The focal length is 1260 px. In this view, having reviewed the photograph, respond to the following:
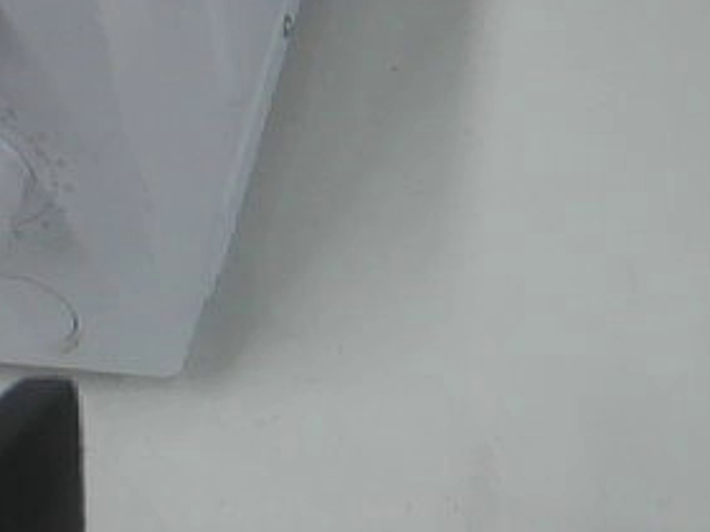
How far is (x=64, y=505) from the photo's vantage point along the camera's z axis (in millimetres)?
116

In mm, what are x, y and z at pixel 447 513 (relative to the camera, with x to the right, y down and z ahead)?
(27, 72, 379)

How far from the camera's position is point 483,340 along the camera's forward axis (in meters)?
0.416

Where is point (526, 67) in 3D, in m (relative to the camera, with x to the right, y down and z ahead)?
(0.068, -0.079, 0.496)

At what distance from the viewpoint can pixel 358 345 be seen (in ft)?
1.366

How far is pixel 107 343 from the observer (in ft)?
1.248

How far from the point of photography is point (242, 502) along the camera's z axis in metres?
0.383

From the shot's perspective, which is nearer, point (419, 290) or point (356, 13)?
point (419, 290)

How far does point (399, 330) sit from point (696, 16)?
201mm

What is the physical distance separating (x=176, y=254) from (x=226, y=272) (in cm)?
7.7

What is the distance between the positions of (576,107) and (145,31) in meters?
0.218

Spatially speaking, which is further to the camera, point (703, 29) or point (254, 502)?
point (703, 29)

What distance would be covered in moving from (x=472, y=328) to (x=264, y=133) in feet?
0.381

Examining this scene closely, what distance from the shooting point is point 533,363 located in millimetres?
410

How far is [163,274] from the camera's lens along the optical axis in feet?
1.163

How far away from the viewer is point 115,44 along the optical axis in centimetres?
29.1

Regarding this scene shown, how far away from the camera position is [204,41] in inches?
14.31

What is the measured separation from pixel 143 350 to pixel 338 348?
6.6cm

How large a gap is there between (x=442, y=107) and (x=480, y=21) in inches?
2.09

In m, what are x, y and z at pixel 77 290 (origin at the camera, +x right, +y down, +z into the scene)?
(-0.077, 0.006, 0.362)

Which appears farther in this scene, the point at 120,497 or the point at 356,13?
the point at 356,13
